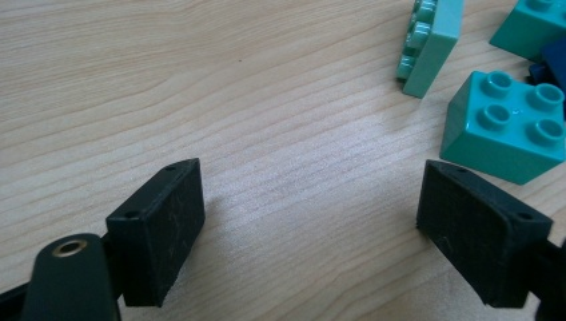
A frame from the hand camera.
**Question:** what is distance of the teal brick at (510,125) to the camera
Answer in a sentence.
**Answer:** Its depth is about 4 inches.

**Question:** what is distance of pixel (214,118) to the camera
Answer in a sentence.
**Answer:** Its depth is about 5 inches.

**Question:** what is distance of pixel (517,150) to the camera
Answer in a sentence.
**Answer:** Its depth is about 4 inches.

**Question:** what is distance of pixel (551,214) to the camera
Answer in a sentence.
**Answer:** Its depth is about 4 inches.

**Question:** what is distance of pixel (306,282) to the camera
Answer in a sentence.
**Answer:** Its depth is about 4 inches.

